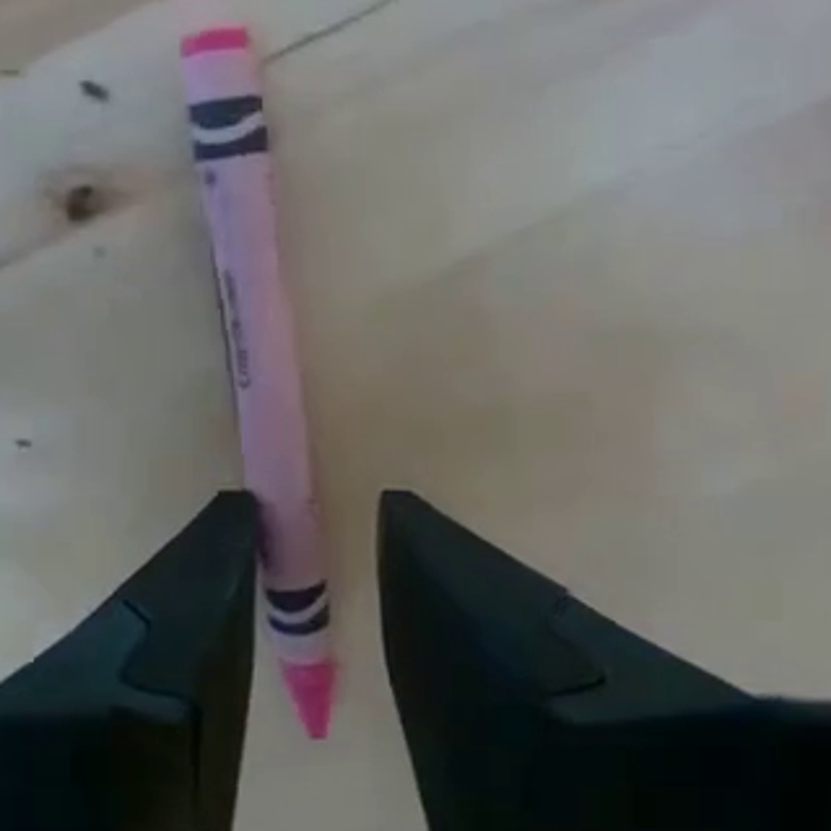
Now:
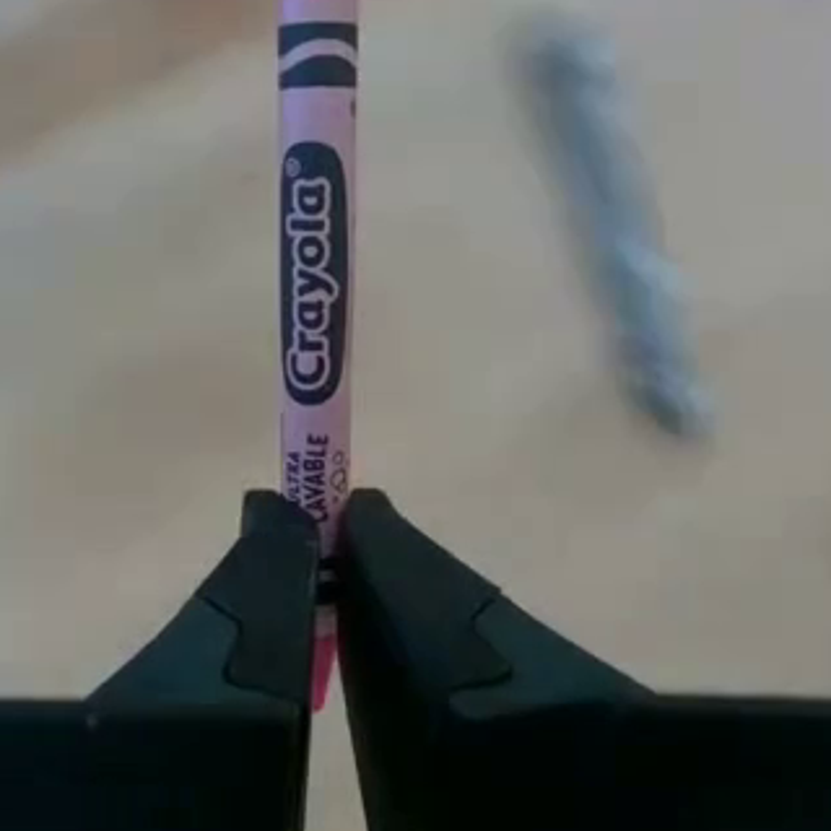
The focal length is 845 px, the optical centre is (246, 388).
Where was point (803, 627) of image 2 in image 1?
out of view
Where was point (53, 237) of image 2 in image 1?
[378, 39]
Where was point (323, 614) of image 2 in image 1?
on the gripper
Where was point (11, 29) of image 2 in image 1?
out of view
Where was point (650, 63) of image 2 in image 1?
out of view
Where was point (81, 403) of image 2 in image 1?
[402, 312]
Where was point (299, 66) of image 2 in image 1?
moved
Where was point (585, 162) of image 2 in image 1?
out of view
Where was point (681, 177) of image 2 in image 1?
out of view
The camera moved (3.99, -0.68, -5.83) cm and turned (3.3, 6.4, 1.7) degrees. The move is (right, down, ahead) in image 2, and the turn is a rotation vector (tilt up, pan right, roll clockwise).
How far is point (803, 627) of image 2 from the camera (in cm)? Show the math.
In image 1: out of view, so can't triangulate
Estimated depth ~ 19.5 cm
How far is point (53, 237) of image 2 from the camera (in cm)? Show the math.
In image 1: (378, 39)
Lens distortion: small
Without the rotation = (378, 39) rotated by (-3.3, -6.4, -1.7) degrees = (271, 96)
Disparity in x = 271 - 53 = 218 px
Pixels from centre = 271 - 246 = 25 px
Depth = (focal length * move right - pixels from centre * move ahead) / disparity = (845 * 3.99 - 25 * (-5.83)) / 218 = (3371.55 - (-145.75)) / 218 = 3517.3 / 218 = 16.1 cm
